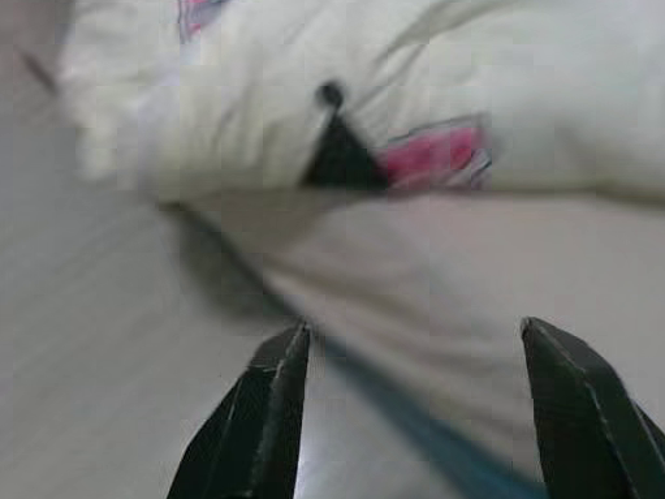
What's the distance to the spot at pixel [50, 278] from the camera position? [cm] Answer: 87.9 cm
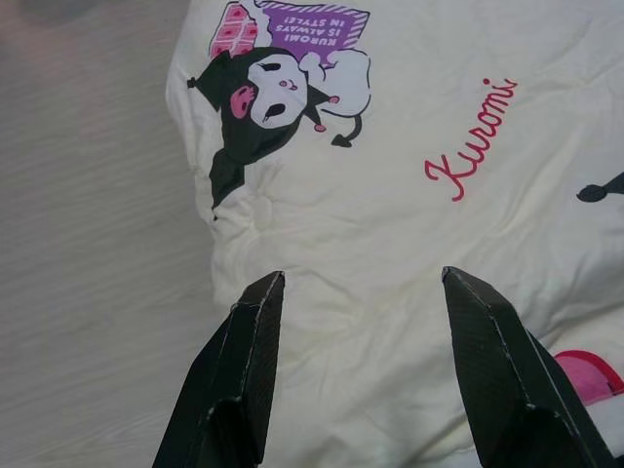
What's the distance to the spot at pixel [482, 218] from the camera position? [cm] Answer: 32.6 cm
